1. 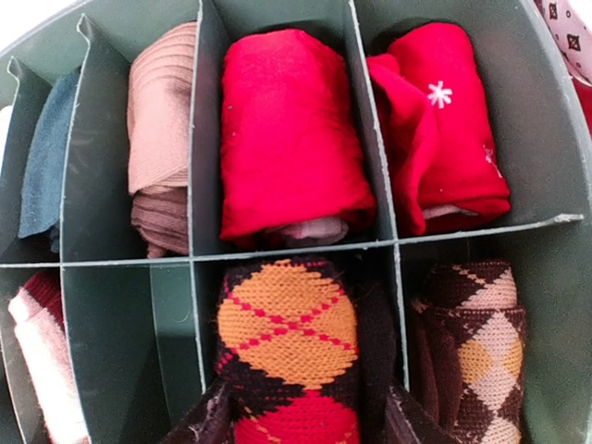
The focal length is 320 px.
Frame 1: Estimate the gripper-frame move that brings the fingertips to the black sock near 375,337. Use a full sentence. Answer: The hand-frame displacement from the fingertips to the black sock near 375,337 is 0.020m to the right, 0.024m up and 0.000m back.
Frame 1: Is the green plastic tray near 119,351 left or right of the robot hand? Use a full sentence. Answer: The green plastic tray near 119,351 lies to the gripper's left.
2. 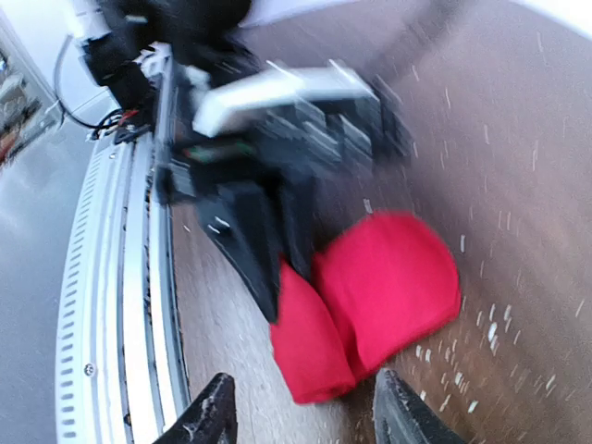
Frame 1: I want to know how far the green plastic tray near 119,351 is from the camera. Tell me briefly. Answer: The green plastic tray near 119,351 sits 0.121m from the camera.
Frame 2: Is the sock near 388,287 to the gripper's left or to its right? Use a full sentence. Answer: Horizontally, the sock near 388,287 is offset from the gripper to the right.
